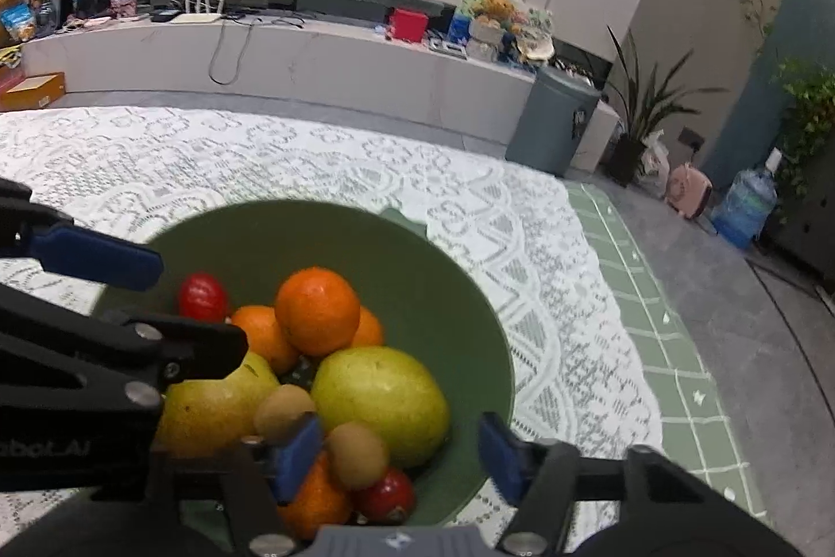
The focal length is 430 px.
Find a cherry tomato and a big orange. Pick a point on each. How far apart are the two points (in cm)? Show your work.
Cherry tomato: at (202, 298), depth ≈ 21.7 cm
Big orange: at (317, 312), depth ≈ 20.2 cm
Offset in the image plane ≈ 6.8 cm
Depth offset = 21.7 − 20.2 = 1.5 cm
Straight-line distance = √(offset in the image plane² + depth offset²) = √(6.8² + 1.5²) = 7.0 cm
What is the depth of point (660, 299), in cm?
41.7
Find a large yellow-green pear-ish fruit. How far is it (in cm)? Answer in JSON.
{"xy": [380, 404], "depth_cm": 19.0}
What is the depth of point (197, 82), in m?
1.44
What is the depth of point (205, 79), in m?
1.44
